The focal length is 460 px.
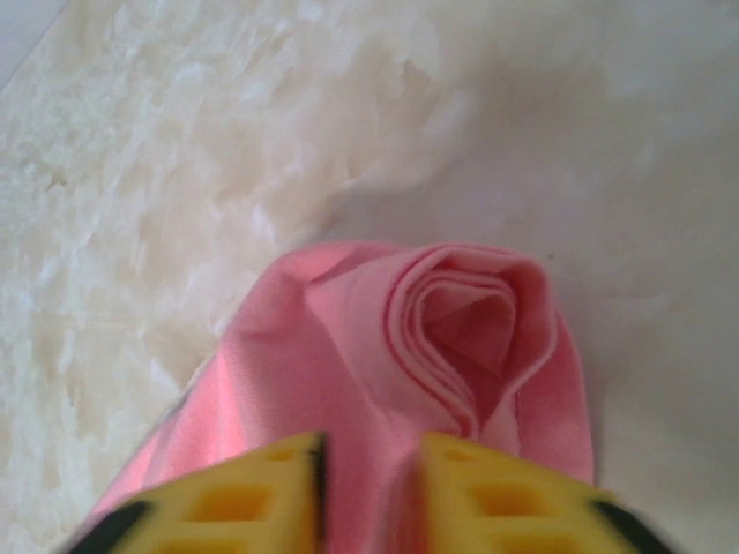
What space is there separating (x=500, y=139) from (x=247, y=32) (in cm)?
12.6

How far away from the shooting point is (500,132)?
12.6cm

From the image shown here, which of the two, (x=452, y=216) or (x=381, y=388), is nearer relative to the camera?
(x=381, y=388)

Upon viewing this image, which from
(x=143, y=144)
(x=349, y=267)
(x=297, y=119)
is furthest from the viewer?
(x=143, y=144)

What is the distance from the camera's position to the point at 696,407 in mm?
97

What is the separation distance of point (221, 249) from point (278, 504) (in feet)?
0.452

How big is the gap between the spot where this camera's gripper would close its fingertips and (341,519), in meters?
0.018

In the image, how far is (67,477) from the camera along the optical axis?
235 mm

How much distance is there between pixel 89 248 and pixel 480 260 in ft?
0.750

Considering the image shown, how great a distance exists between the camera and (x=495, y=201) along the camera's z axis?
125mm

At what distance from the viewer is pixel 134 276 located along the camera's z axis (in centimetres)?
21.8

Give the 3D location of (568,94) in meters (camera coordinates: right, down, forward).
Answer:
(0.052, -0.049, 0.117)

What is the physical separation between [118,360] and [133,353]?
13 millimetres

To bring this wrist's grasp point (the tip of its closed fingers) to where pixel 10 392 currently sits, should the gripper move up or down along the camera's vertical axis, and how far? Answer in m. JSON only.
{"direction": "down", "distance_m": 0.034}

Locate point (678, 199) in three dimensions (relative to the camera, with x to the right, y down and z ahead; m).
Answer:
(0.070, -0.019, 0.102)

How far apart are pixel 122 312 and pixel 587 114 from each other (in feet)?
0.700

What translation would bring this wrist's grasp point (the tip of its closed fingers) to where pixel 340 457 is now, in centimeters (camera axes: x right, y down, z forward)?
(-0.7, 0.4, 0.8)

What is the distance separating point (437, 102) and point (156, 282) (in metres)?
0.148

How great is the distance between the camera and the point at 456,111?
0.438 feet

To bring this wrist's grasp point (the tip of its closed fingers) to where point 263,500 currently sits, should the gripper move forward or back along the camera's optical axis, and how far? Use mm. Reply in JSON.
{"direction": "back", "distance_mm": 27}

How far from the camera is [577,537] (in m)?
0.057

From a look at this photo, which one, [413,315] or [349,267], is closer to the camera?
[413,315]

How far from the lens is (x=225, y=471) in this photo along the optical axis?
73 millimetres

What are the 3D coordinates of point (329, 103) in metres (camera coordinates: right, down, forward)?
(-0.014, -0.063, 0.161)

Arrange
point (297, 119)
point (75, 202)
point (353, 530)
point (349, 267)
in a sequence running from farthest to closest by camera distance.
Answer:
1. point (75, 202)
2. point (297, 119)
3. point (349, 267)
4. point (353, 530)

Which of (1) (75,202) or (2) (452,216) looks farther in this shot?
(1) (75,202)

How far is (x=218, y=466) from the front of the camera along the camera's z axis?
0.075 meters
